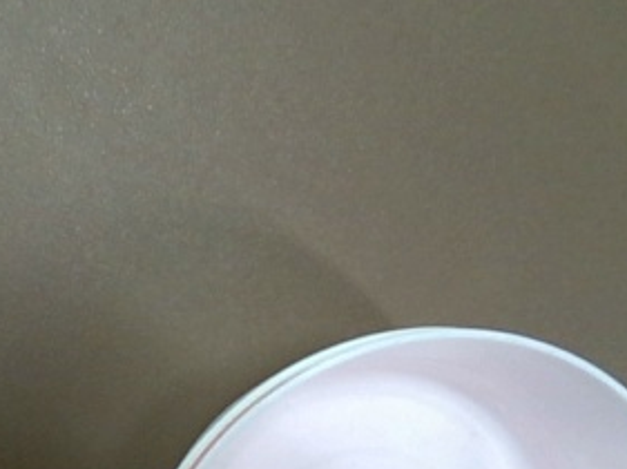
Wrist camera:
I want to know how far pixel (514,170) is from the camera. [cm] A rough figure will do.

About 22 cm

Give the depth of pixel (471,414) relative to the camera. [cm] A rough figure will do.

About 20 cm

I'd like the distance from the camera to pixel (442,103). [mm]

About 219 mm

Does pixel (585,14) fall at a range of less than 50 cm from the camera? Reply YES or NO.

YES

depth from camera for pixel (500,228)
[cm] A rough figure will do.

About 22 cm

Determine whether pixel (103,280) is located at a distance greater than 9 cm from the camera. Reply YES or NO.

YES

